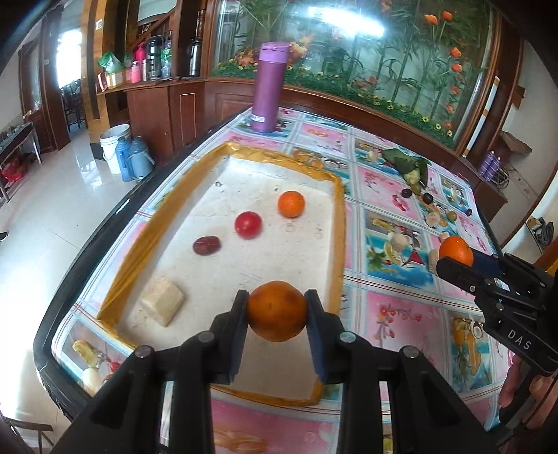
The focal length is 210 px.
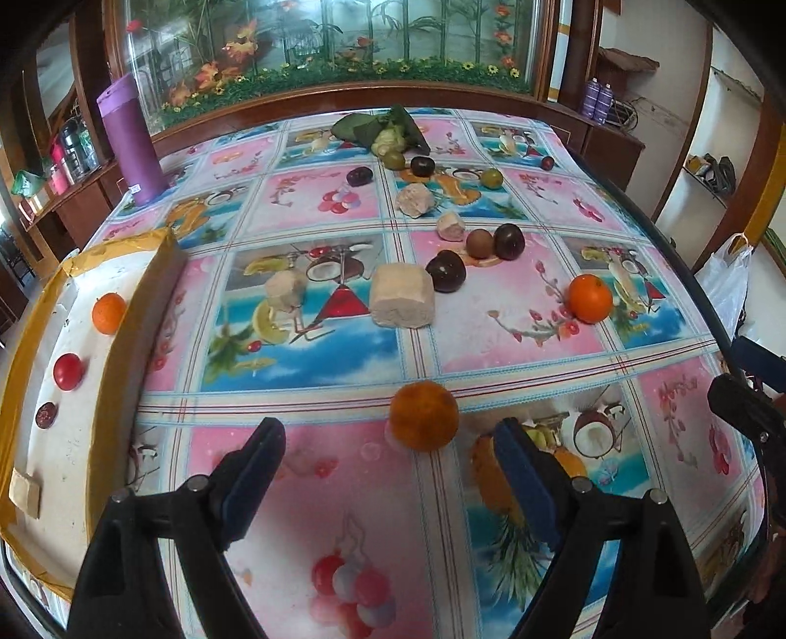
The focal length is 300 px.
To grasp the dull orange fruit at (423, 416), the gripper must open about 3.2 cm.
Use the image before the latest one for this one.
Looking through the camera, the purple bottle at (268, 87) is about 37.4 cm away.
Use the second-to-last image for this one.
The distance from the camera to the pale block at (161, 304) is 15.6 cm.
